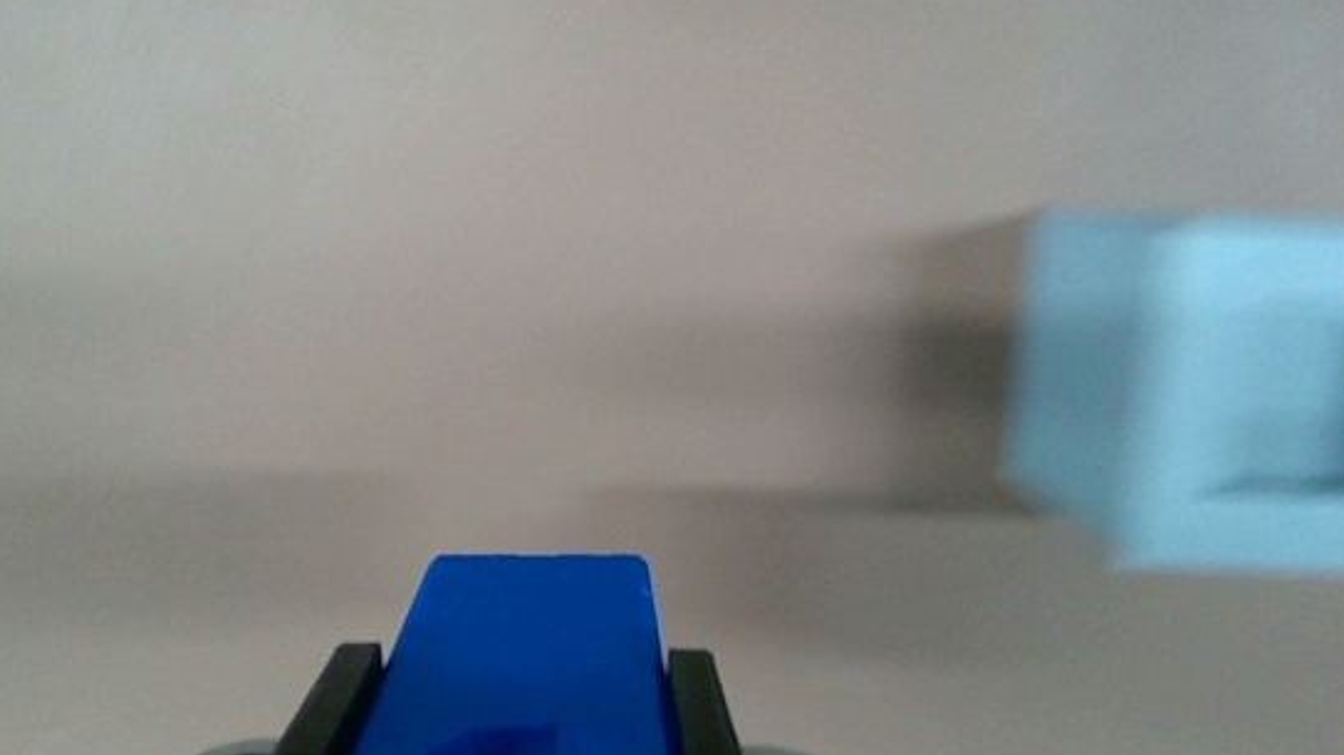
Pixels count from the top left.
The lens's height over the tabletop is 32 cm.
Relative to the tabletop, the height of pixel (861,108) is 0 cm.
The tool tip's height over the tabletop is 18 cm.
